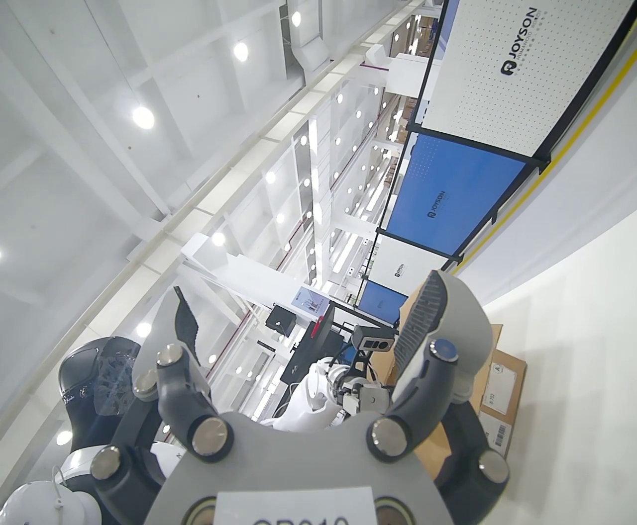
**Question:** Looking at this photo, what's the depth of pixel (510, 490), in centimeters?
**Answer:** 30.2 centimeters from the camera.

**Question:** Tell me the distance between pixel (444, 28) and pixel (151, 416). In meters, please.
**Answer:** roughly 2.414 meters

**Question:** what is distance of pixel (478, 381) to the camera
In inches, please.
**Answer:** About 15.3 inches from the camera.

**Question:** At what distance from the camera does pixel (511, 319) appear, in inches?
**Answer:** Somewhere near 19.0 inches.

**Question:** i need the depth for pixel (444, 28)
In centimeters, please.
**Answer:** I'd estimate 152.4 centimeters.

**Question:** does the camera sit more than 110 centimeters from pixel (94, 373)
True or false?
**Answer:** false

